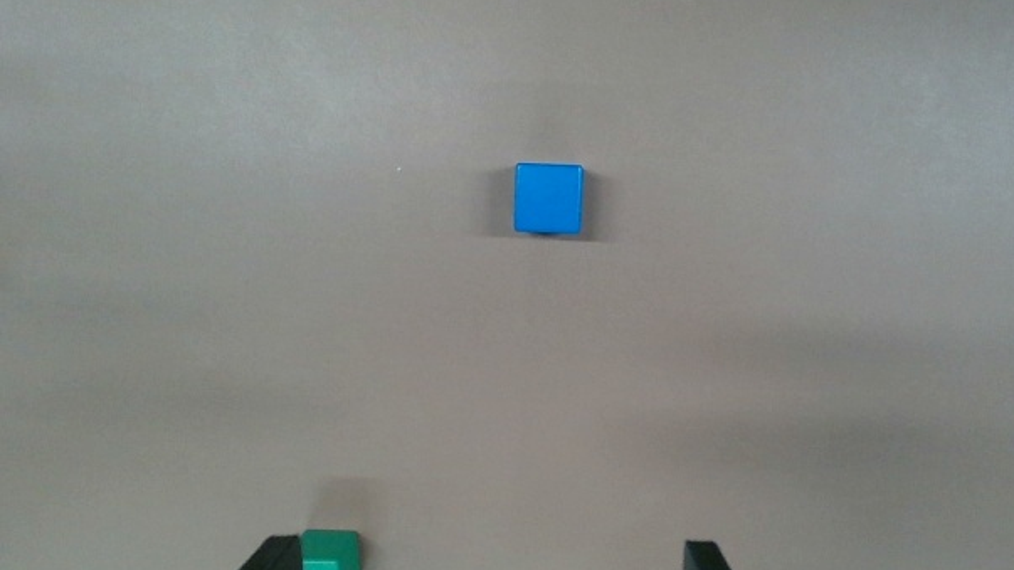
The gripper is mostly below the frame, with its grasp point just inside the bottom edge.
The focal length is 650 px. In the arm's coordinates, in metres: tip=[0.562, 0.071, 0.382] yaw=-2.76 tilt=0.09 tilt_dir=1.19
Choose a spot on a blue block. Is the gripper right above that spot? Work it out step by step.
Blue block: pixel (547, 187)
Spot straight below the gripper: (551, 309)
Gap right in the picture ≈ 0.000 m
Gap up in the picture ≈ 0.098 m
Picture right, in the arm's axes = (cos(yaw), sin(yaw)) = (cos(-2.76), sin(-2.76)) = (-0.928, -0.372)
Picture up, in the arm's axes = (-sin(yaw), cos(yaw)) = (0.372, -0.928)
Move = gap right × picture right + gap up × picture up = 0.000 × (-0.928, -0.372) + 0.098 × (0.372, -0.928) = (0.036, -0.091) m
New position = tip + move = (0.562, 0.071) + (0.036, -0.091) = (0.598, -0.020) m
Length of the move = √(0.036² + (-0.091)²) = 0.098 m
Lined up (within 0.02 m)? 0.098 ≥ 0.02, so no
